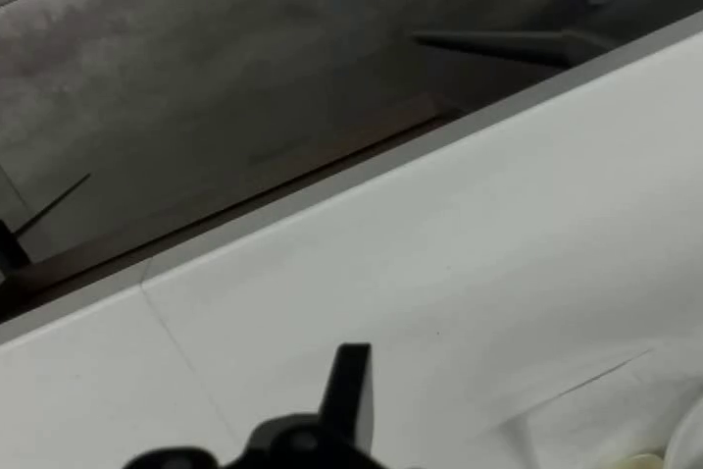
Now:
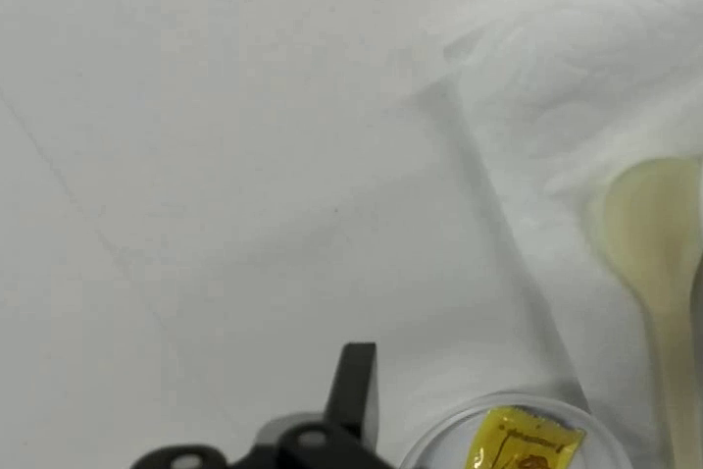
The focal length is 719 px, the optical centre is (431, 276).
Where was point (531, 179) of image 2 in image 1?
out of view
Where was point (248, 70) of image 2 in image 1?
[402, 425]
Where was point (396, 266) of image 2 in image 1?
out of view
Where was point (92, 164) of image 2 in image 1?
out of view
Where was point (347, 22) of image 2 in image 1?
[464, 396]
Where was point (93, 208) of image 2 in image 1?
out of view
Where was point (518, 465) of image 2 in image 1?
out of view
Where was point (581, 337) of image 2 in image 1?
out of view
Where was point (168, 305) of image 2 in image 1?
out of view
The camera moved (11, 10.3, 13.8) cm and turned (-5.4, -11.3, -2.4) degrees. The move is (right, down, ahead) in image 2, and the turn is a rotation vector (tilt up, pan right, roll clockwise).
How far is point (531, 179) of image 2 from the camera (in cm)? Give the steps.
In image 1: out of view, so can't triangulate
Estimated depth ≈ 23.3 cm
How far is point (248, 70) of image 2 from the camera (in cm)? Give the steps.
In image 1: (402, 425)
Lens distortion: small
Corrected for the turn = (402, 425) rotated by (5.4, 11.3, 2.4) degrees = (539, 358)
Parallax in x = 539 - 248 = 291 px
Pixels from centre = 539 - 431 = 108 px
Depth = (focal length · move right - pixels from centre · move ahead) / parallax = (719 · 11 - 108 · 13.8) / 291 = (7909 - 1490.4) / 291 = 6418.6 / 291 = 22.1 cm
